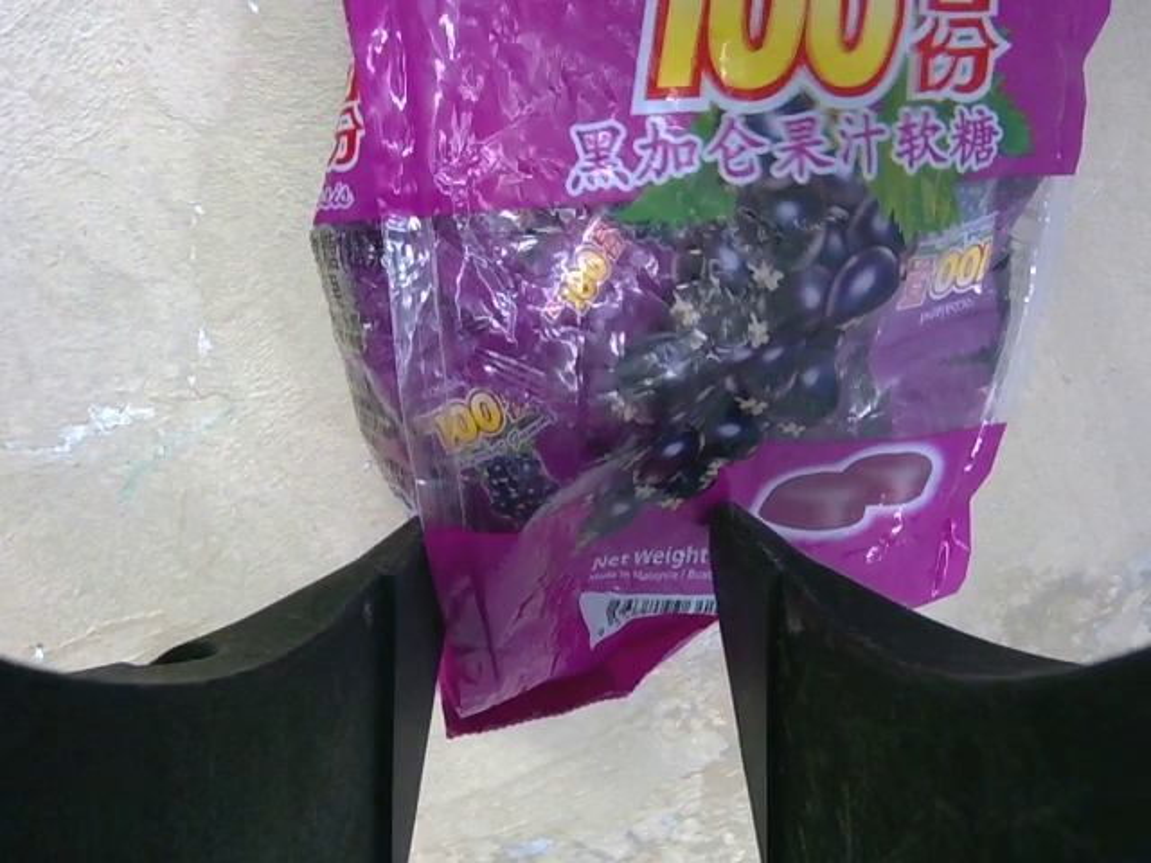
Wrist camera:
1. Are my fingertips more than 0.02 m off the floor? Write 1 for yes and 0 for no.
1
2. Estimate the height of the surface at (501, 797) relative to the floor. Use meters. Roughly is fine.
0.00 m
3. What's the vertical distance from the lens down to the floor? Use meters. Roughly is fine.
0.17 m
